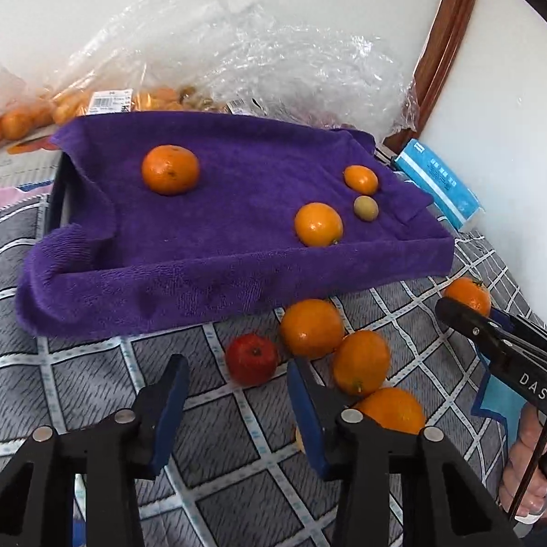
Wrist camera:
The z-distance from the camera to the small red fruit near column 252, row 366 is 11.8 centimeters.
Of the small greenish fruit near column 366, row 208 and the purple towel near column 196, row 288, the one in front from the camera's view is the purple towel.
The width of the small red fruit near column 252, row 366 is 2.4 centimeters.
The segment joining the small greenish fruit near column 366, row 208 and the purple towel near column 196, row 288 has a length of 18.8 centimeters.
